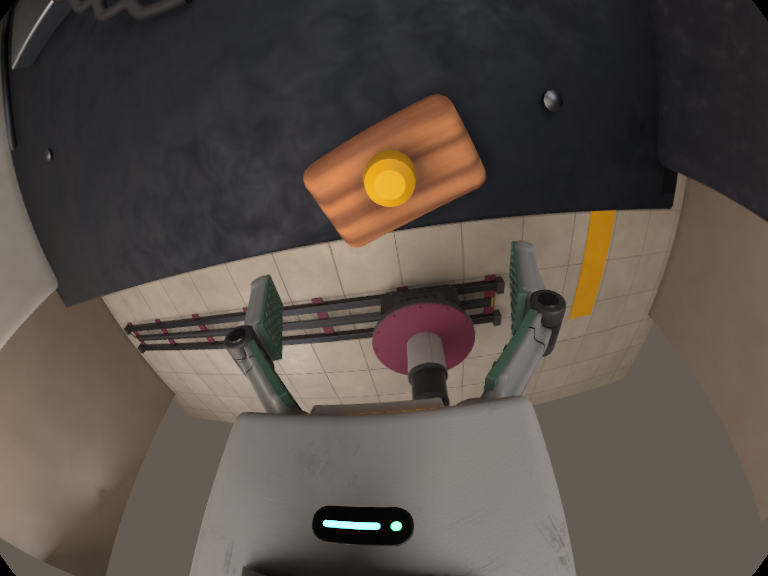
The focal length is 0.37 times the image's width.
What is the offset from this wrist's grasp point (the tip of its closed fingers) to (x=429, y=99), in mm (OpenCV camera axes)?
(56, -235, 146)

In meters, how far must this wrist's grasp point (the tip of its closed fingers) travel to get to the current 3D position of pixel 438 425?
0.110

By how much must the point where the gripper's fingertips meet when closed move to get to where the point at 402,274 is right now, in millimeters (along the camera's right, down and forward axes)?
(86, -57, 1190)

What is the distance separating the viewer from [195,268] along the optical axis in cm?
50.6

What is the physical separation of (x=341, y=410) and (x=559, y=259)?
1.526 metres

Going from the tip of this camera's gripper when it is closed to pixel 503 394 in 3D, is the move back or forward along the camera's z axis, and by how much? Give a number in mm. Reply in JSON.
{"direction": "back", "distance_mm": 81}

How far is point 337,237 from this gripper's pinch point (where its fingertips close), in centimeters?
32.8

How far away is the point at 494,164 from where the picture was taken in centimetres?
38.6

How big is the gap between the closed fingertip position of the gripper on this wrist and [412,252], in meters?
1.139

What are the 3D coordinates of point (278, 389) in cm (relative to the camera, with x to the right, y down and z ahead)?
(-3.6, 3.4, 8.7)

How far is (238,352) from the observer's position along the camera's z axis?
0.108m

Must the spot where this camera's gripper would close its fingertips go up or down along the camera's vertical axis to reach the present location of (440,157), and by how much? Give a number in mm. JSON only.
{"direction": "up", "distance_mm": 165}

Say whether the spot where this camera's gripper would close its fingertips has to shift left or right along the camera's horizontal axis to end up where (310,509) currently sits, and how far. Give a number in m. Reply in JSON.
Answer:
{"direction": "left", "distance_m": 0.017}

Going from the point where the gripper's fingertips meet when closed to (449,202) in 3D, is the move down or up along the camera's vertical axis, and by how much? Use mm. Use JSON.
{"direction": "up", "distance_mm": 128}

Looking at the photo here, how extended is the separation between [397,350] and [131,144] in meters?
1.227

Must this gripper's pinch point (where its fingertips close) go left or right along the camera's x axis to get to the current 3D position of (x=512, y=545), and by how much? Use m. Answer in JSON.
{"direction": "right", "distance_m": 0.019}

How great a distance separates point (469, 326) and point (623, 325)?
1.435 meters

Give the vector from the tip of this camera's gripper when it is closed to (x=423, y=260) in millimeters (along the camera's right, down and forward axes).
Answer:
(181, -121, 1144)

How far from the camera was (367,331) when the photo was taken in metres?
1.523

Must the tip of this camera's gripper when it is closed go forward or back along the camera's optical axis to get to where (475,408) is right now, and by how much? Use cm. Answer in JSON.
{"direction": "back", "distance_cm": 10.2}
